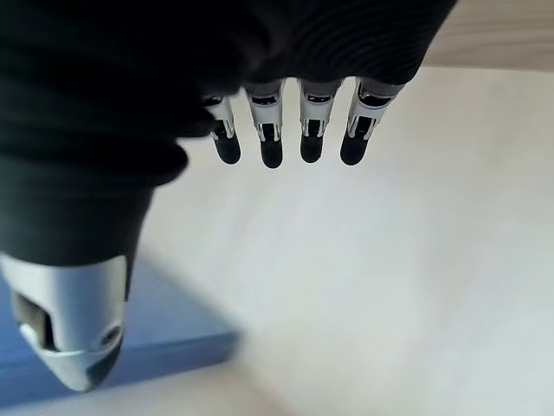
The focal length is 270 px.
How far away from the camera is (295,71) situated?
0.254ft

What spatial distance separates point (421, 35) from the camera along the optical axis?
6.8 cm

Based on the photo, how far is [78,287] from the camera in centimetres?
6.7

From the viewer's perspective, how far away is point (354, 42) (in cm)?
6.7

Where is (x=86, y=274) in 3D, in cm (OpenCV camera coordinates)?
(-4.2, 1.3, 6.6)

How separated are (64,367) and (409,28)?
0.13 meters

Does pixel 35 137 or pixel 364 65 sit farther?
pixel 364 65

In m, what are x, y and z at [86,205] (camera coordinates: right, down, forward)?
(-0.037, -0.003, 0.059)

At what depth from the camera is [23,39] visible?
0.04 metres

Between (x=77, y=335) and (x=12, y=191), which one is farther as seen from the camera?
(x=77, y=335)

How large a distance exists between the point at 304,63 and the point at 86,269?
75mm

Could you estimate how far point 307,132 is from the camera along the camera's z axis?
6.38 inches

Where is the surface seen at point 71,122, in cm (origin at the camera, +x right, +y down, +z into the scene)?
(-3.5, -1.8, 5.0)

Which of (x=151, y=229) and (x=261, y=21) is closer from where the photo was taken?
(x=261, y=21)

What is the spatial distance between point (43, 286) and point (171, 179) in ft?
0.13

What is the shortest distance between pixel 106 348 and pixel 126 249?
0.04m

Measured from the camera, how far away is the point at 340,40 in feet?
0.21

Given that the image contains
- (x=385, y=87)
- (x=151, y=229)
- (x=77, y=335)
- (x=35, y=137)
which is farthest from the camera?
(x=151, y=229)

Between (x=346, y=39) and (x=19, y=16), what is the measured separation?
2.49 inches

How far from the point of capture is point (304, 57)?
0.07m

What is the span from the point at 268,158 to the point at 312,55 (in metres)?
0.11

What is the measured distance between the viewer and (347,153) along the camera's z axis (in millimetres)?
165

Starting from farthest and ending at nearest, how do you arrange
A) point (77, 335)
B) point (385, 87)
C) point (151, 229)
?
point (151, 229) > point (385, 87) > point (77, 335)
